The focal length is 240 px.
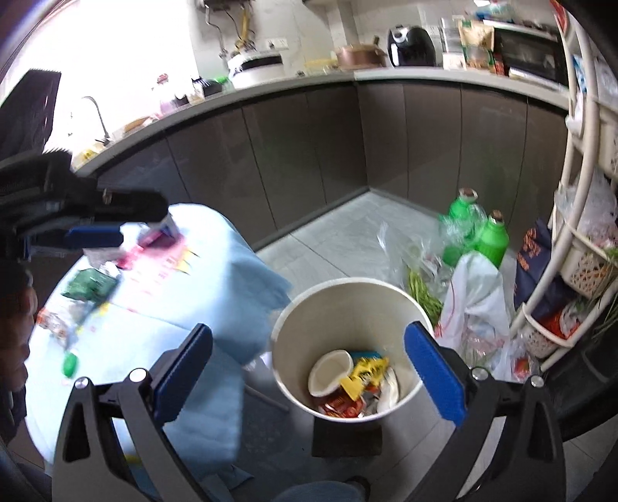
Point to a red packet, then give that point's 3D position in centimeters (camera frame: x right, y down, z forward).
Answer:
(342, 406), at (5.3, 24.0, 32.8)

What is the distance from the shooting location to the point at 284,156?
106.9cm

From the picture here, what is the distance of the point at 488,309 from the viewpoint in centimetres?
54.2

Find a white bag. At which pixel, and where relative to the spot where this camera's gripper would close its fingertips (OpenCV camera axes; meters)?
[475,297], offset (0.505, 0.087, 0.459)

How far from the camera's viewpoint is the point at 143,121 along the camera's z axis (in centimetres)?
79.9

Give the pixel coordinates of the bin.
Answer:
(348, 348)

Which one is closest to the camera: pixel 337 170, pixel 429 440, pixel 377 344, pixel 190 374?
pixel 190 374

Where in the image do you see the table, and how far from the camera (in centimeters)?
(216, 270), 25.0 centimeters

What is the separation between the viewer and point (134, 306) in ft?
0.75

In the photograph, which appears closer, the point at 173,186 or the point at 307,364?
the point at 307,364

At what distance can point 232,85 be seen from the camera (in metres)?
1.05

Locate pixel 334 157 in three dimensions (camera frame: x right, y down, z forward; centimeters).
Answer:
(13.9, -56.3, 124.5)

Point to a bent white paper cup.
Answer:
(330, 373)

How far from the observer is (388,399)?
0.33m

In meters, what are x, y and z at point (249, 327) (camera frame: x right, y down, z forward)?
(-0.061, 0.071, 0.230)

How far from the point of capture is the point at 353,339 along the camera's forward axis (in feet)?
1.38

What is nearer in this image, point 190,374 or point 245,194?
point 190,374

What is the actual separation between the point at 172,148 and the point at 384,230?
0.87 meters

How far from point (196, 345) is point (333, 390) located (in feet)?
1.01

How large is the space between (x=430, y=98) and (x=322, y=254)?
92.8 centimetres

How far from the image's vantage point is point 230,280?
0.800 ft

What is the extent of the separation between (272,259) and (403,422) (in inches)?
36.20

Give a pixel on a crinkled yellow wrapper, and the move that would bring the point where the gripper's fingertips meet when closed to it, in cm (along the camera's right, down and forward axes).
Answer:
(365, 375), offset (8.9, 15.4, 21.3)
